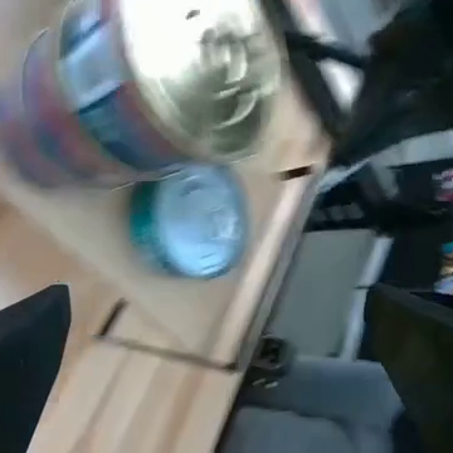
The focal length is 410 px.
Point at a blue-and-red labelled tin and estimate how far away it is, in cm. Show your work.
Location: (69, 146)
Edges: (26, 58), (102, 185)
Size in pixels = √((102 - 26)² + (185 - 58)²) = 148 px
Real size ≈ 6.4 cm
Distance = focal length · real size / size in pixels = 410 · 6.4 / 148 = 17.7 cm
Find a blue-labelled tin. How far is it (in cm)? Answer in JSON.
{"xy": [189, 220], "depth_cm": 25.0}
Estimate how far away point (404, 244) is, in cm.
271.7
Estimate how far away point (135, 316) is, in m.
0.439
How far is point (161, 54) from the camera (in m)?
0.138
